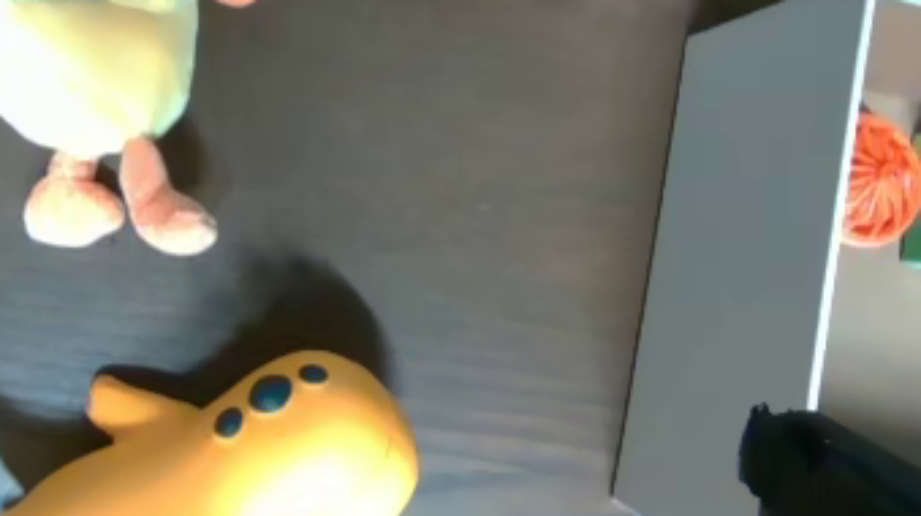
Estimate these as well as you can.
To put a marker next to the plush duck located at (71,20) on the side nearest the yellow toy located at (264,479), should it go on the right or left of the plush duck in the photo? Return JSON.
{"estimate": "right"}
Sweeping your eyes right to left across the picture, which one do you see second, the yellow toy or the plush duck? Return JSON.
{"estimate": "the plush duck"}
